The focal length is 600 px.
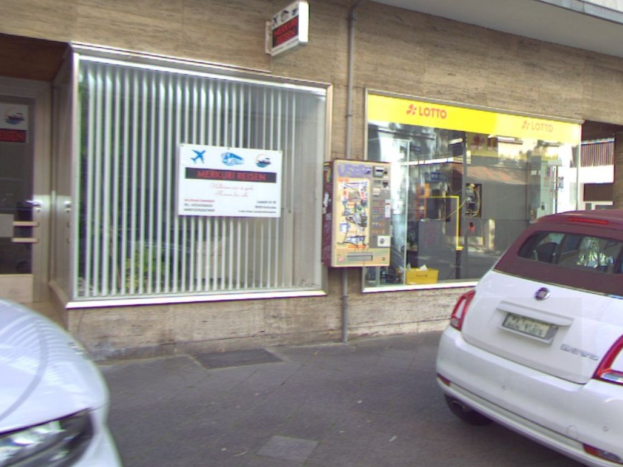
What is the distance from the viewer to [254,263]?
24.1 feet

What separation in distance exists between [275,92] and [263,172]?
1.40 metres

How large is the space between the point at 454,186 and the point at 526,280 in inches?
168

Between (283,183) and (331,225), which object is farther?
(283,183)

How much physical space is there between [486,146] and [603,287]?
199 inches

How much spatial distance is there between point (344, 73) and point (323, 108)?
48cm

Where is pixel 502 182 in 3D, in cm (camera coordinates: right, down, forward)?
(260, -68, 802)

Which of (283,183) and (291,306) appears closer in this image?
(291,306)

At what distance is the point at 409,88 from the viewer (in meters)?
6.65

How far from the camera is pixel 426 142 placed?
1305 centimetres

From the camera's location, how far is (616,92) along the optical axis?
8.36 metres

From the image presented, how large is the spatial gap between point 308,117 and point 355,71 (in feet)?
2.28

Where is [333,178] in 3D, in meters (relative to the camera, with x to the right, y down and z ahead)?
(0.21, -0.52, 5.82)

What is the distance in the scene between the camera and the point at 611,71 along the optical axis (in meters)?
8.23

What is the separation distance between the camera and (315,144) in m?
6.30

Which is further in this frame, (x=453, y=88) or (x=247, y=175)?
(x=453, y=88)

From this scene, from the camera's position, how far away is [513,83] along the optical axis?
288 inches

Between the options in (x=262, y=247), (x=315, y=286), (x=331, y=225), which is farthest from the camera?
(x=262, y=247)

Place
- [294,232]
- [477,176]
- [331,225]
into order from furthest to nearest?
[477,176]
[294,232]
[331,225]

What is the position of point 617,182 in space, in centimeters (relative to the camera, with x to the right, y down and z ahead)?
(471, -75, 901)

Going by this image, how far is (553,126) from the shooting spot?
25.4 ft

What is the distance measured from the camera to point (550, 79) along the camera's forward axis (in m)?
7.63

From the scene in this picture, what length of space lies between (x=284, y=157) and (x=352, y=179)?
129 centimetres
